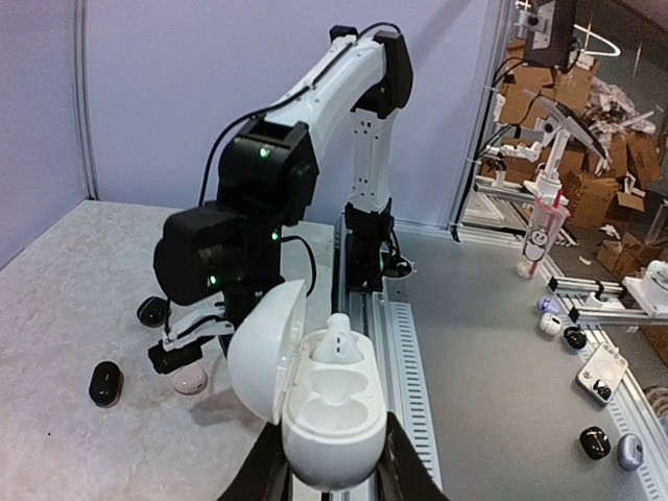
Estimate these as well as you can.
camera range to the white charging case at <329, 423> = 3 inches.
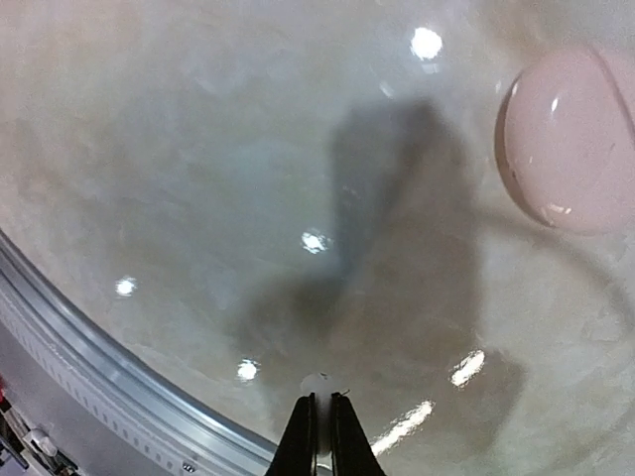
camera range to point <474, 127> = 3 inches.
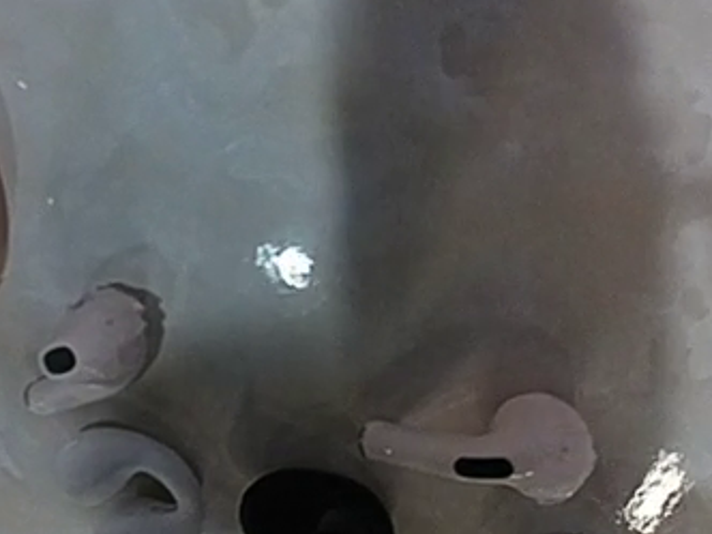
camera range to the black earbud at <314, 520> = 4 inches.
